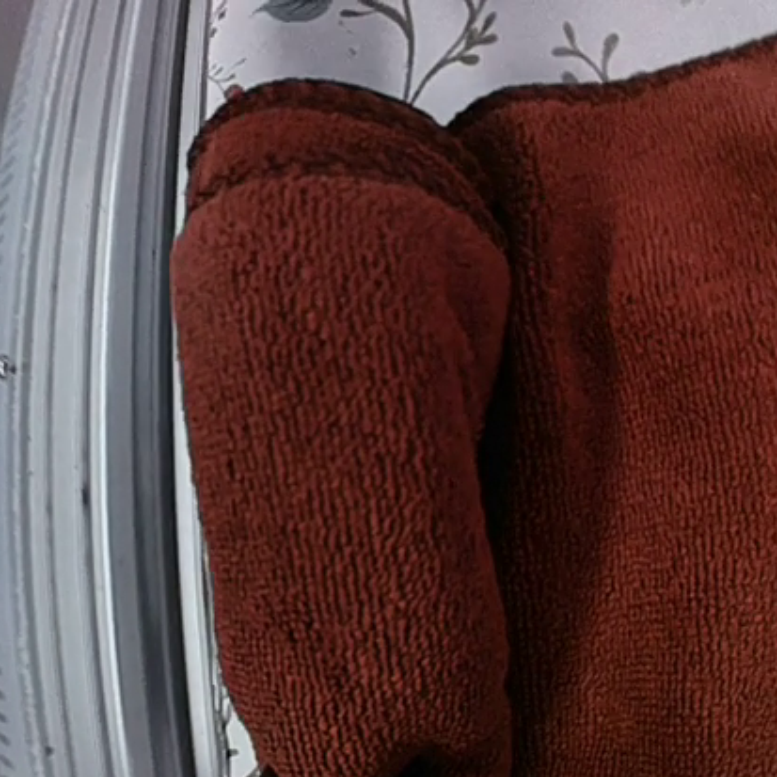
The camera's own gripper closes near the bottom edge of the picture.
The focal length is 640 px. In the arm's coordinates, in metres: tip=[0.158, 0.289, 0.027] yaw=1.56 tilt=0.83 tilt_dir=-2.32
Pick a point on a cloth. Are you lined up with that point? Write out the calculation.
Cloth: pixel (563, 375)
Spot straight below the gripper: (406, 742)
Offset right in the picture ≈ 0.032 m
Offset up in the picture ≈ 0.061 m
Picture right, in the arm's axes = (cos(yaw), sin(yaw)) = (cos(1.56), sin(1.56)) = (0.011, 1.000)
Picture up, in the arm's axes = (-sin(yaw), cos(yaw)) = (-1.000, 0.011)
Move = offset right × picture right + offset up × picture up = 0.032 × (0.011, 1.000) + 0.061 × (-1.000, 0.011) = (-0.061, 0.033) m
Target = tip + move = (0.158, 0.289) + (-0.061, 0.033) = (0.097, 0.322) m
Length of the move = √((-0.061)² + 0.033²) = 0.069 m
Lined up (within 0.02 m)? 0.069 ≥ 0.02, so no
